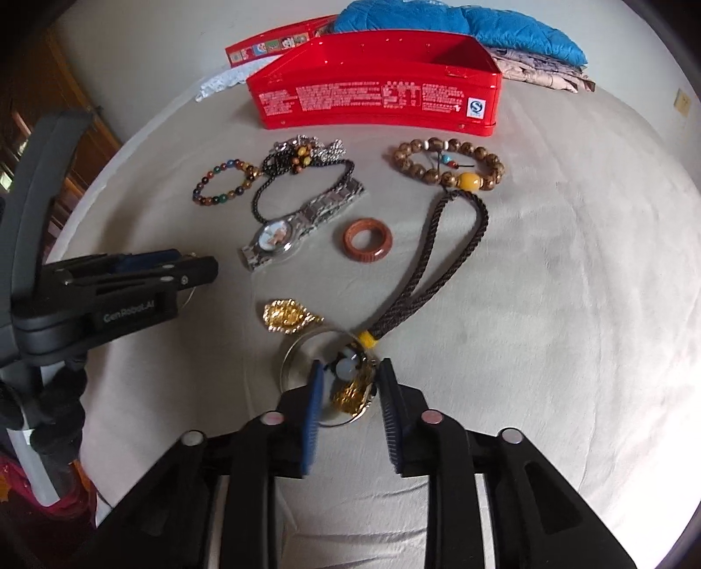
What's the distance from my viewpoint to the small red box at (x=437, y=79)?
16.0 cm or so.

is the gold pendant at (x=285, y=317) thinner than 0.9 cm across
Nope

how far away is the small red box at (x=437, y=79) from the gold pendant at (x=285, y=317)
Roughly 22.0 cm.

